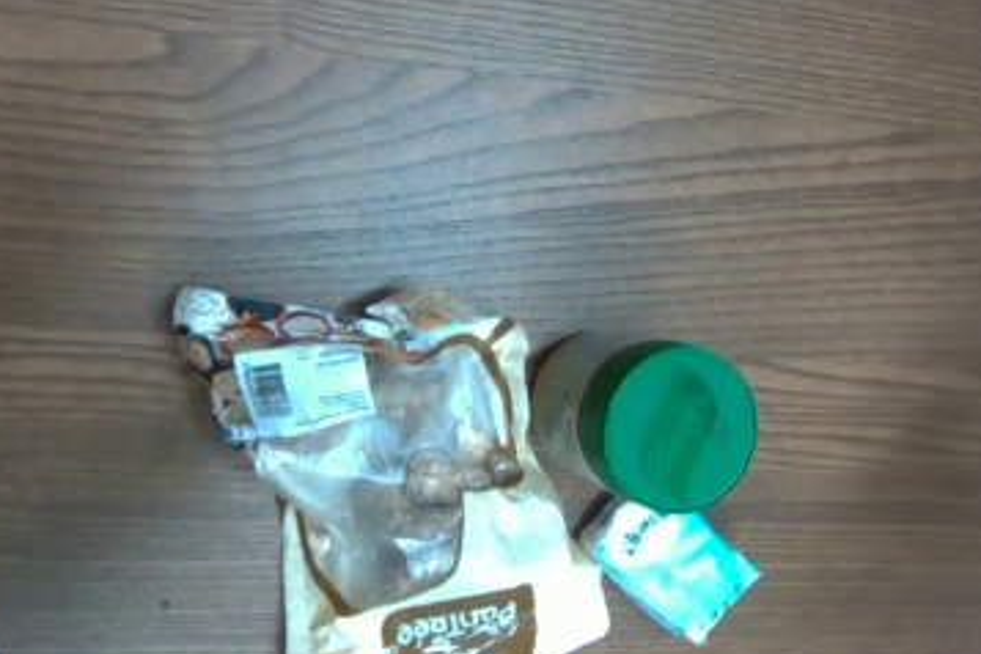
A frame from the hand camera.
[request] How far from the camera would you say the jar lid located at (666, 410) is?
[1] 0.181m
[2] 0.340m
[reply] [2] 0.340m
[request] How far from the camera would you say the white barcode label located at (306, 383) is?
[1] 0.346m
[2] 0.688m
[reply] [1] 0.346m
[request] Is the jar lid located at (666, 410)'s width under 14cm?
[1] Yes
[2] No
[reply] [1] Yes
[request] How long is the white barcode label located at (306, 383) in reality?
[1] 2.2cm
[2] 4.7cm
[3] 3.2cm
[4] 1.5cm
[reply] [2] 4.7cm
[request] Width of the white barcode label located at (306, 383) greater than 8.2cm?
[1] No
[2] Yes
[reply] [1] No
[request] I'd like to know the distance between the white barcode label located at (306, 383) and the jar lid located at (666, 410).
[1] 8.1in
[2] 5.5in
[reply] [2] 5.5in
